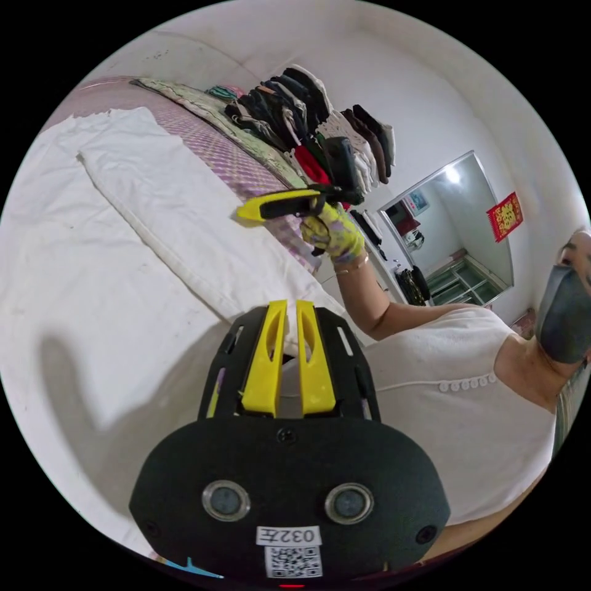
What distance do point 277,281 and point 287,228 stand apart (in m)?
0.19

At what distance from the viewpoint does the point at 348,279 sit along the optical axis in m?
0.34

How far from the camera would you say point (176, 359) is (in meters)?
0.10

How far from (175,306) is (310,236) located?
220mm

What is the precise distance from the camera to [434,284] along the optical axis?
10.470 ft

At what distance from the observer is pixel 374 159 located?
1.800 ft

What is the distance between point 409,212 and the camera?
8.750 ft

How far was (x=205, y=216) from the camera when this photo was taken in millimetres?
189

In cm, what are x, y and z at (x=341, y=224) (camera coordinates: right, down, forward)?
(7.1, -12.2, 25.4)

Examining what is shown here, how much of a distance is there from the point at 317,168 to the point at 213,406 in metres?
0.79

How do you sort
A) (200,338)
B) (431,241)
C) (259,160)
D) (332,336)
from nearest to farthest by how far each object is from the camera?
(332,336)
(200,338)
(259,160)
(431,241)

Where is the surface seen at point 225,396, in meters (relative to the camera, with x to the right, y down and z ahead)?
(-0.030, 0.039, 0.062)

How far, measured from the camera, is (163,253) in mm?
129

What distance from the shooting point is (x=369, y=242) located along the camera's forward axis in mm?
1467

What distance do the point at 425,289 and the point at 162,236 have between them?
197.8cm

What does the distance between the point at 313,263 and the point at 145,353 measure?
33.1 centimetres

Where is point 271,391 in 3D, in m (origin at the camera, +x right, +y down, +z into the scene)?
(-0.011, 0.037, 0.065)

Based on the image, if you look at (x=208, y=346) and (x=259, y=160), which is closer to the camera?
(x=208, y=346)

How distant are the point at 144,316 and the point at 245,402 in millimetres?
104

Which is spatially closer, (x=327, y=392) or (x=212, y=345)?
(x=327, y=392)

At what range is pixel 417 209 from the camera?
2.56 meters

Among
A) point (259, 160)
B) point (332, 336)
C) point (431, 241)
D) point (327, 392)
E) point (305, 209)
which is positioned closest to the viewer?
point (327, 392)
